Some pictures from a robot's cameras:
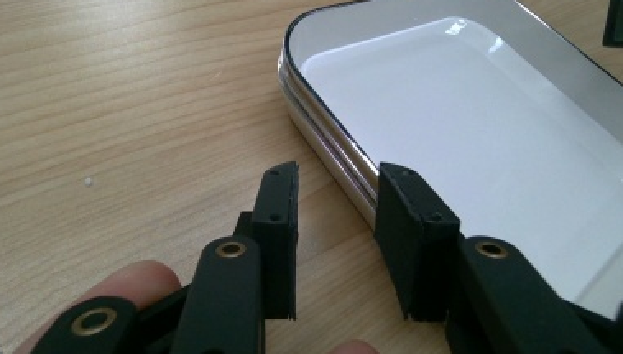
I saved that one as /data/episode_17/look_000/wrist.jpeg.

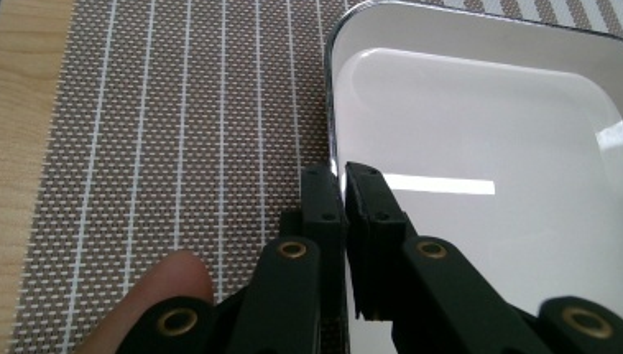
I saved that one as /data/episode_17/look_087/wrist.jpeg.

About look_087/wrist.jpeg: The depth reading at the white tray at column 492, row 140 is 5 in.
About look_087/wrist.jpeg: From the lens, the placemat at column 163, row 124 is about 4 in away.
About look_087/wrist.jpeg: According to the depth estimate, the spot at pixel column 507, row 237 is 4 in from the camera.
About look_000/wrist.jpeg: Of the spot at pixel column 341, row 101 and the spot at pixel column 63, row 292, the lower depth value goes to the spot at pixel column 63, row 292.
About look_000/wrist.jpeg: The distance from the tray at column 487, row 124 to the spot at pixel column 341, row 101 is 3 in.
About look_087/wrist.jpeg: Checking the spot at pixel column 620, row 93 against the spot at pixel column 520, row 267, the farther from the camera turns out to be the spot at pixel column 620, row 93.
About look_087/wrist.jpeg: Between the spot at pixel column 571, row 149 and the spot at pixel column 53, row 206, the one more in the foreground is the spot at pixel column 53, row 206.
